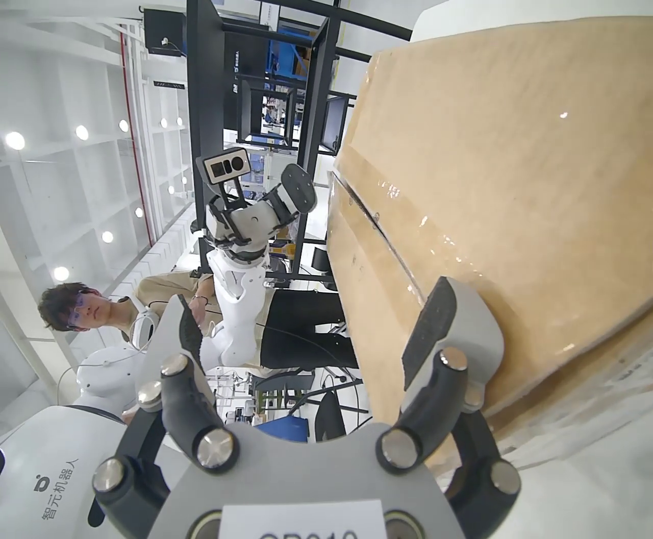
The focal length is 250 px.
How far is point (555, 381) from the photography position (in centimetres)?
7.2

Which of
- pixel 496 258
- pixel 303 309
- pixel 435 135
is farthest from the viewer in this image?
pixel 303 309

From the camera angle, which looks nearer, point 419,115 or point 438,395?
point 438,395

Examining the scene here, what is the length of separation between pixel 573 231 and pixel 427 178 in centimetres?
8.1

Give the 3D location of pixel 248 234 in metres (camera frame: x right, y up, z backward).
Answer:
(-0.094, 0.045, -0.316)

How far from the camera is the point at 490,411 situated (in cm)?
8.4

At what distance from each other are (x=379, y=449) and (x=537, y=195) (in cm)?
8.9

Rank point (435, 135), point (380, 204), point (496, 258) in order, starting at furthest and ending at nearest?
point (380, 204) > point (435, 135) > point (496, 258)

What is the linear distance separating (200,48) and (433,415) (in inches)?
32.07

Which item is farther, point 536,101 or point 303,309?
point 303,309

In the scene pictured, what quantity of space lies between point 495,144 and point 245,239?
0.899 ft

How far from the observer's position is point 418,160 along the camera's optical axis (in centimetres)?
14.5

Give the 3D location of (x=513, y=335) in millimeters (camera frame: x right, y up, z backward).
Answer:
(64, -22, -79)

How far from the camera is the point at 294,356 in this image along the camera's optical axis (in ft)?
3.33

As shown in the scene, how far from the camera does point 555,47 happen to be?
6.9cm

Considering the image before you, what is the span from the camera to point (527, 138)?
7.9cm

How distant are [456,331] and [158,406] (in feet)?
0.30

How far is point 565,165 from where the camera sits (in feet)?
0.22

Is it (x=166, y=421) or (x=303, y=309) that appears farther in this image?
(x=303, y=309)

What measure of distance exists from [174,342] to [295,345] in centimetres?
97.6

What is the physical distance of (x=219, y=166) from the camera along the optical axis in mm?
325

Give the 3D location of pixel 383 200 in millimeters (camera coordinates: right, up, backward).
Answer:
(47, 52, -184)

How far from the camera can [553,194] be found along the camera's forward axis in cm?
7.0
